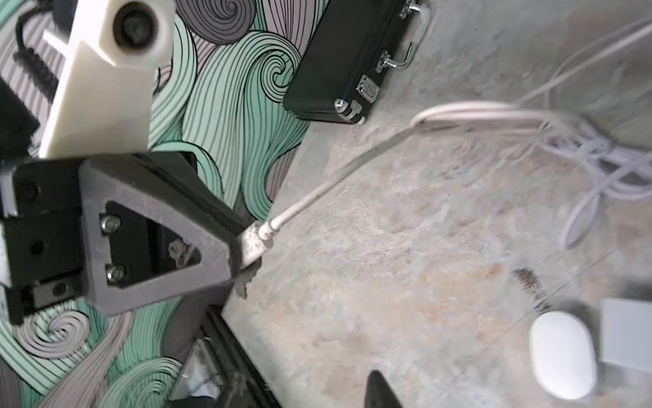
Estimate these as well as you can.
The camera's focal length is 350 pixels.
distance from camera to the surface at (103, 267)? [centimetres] 14.2
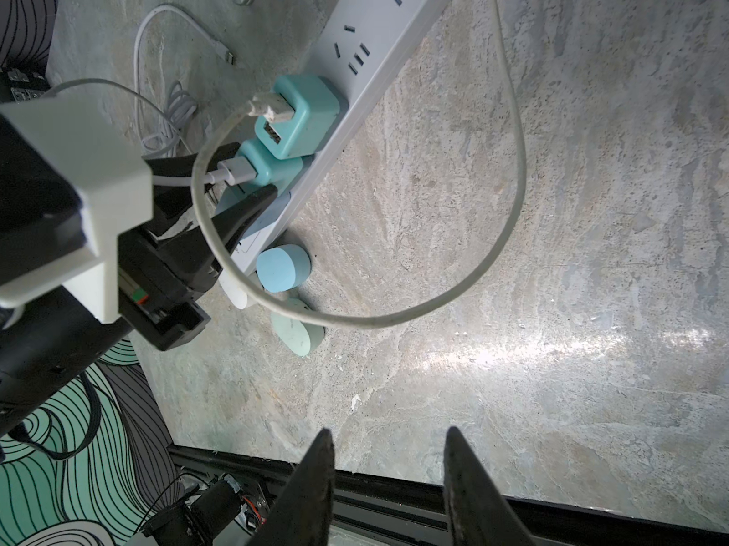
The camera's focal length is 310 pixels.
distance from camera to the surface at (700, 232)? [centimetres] 14.6
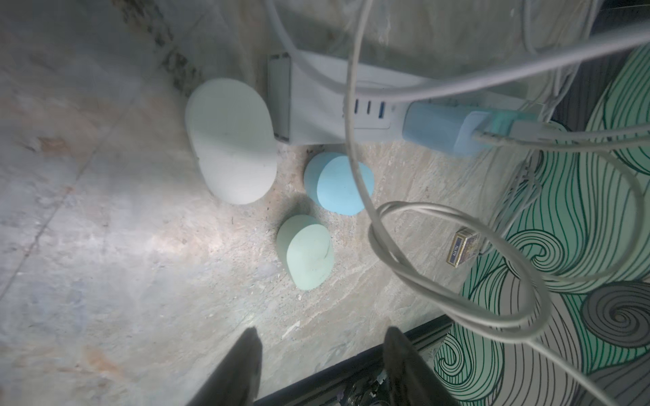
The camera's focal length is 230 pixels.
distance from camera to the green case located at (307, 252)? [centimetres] 17.0
